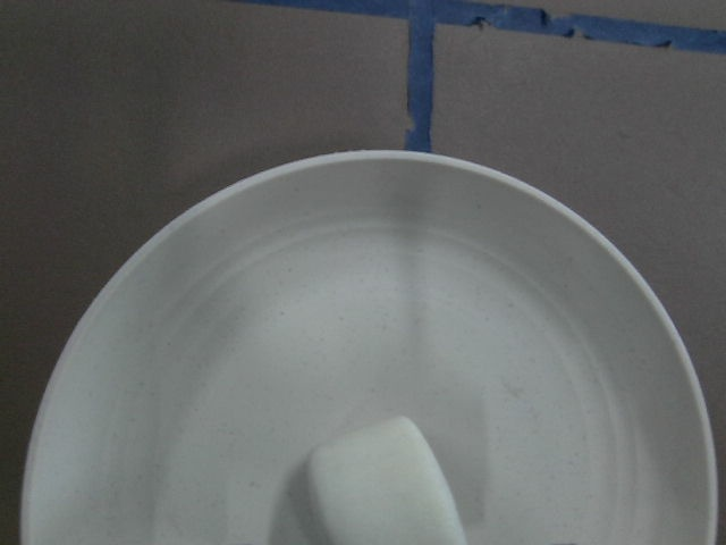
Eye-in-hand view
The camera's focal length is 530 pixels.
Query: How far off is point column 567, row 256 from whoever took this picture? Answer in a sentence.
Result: From where the picture was taken, point column 567, row 256 is about 17.1 centimeters away.
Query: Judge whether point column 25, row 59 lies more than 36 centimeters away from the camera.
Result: no
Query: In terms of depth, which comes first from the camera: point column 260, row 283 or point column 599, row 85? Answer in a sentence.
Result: Of point column 260, row 283 and point column 599, row 85, the one in front from the camera's view is point column 260, row 283.
